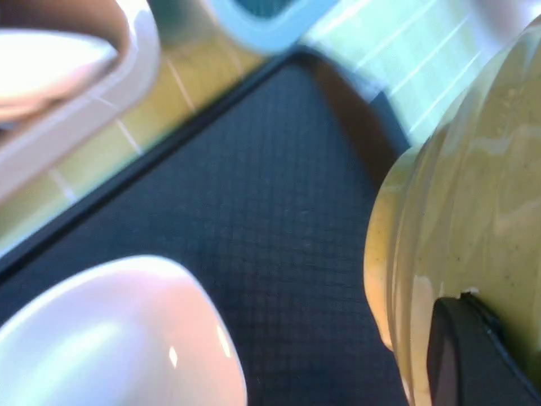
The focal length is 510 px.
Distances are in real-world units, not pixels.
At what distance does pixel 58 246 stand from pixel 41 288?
2.2 centimetres

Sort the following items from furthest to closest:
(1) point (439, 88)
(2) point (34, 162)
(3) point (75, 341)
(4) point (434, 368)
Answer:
(1) point (439, 88) → (3) point (75, 341) → (2) point (34, 162) → (4) point (434, 368)

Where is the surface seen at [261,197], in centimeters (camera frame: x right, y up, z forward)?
(-0.6, 0.4, 34.8)

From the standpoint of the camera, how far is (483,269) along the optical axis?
94mm

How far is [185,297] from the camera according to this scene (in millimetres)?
274

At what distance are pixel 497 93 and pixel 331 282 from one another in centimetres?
29.3

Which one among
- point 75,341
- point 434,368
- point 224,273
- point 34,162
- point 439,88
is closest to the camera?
point 434,368

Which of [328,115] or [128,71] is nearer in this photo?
[128,71]

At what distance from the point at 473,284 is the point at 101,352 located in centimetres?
21.6

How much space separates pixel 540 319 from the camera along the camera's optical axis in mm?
85

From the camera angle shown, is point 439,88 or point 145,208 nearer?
point 145,208

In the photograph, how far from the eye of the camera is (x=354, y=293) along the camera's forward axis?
392mm

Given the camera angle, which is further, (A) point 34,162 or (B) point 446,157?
(A) point 34,162

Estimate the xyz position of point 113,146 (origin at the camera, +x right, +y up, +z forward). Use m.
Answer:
(-0.087, 0.031, 0.290)

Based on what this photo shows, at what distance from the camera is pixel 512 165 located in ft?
0.29

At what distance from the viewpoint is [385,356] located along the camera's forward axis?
1.327 feet

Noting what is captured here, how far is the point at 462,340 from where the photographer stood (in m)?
0.09

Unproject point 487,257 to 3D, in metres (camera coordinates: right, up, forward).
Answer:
(0.040, -0.010, 0.093)

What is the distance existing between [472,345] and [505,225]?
0.89 inches

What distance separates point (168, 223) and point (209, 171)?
44 mm

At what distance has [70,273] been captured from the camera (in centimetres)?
26.3

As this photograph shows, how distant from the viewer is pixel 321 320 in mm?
366

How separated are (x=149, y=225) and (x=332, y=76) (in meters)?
0.19
